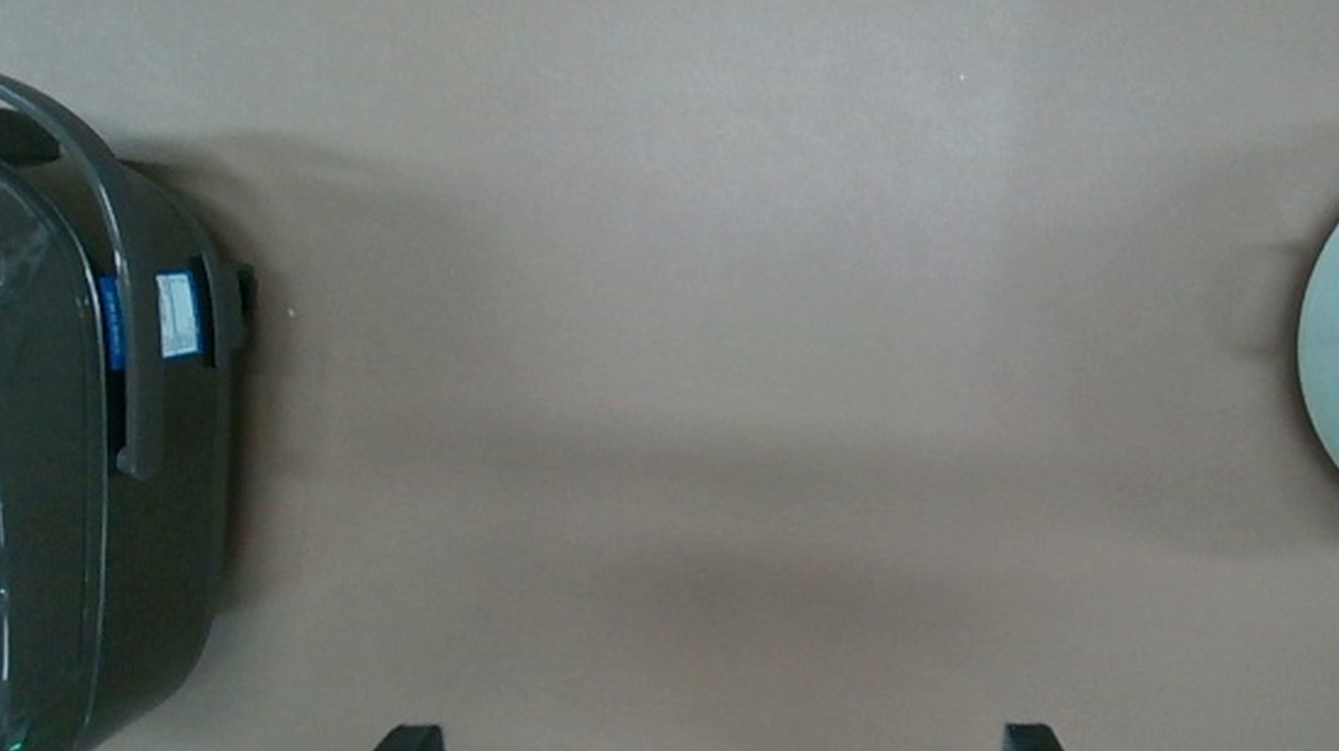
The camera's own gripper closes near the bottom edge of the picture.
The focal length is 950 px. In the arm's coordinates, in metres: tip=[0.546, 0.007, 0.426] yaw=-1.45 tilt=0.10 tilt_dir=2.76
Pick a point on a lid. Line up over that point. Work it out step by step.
Lid: at (49, 340)
Spot straight below the gripper: (802, 367)
Offset right in the picture ≈ -0.350 m
Offset up in the picture ≈ 0.043 m
Picture right, in the arm's axes = (cos(yaw), sin(yaw)) = (cos(-1.45), sin(-1.45)) = (0.121, -0.993)
Picture up, in the arm's axes = (-sin(yaw), cos(yaw)) = (0.993, 0.121)
Move = offset right × picture right + offset up × picture up = -0.350 × (0.121, -0.993) + 0.043 × (0.993, 0.121) = (0.000, 0.353) m
Target = tip + move = (0.546, 0.007) + (0.000, 0.353) = (0.546, 0.360) m
Length of the move = √(0.000² + 0.353²) = 0.353 m
Lined up already (within 0.02 m)? 0.353 ≥ 0.02, so no
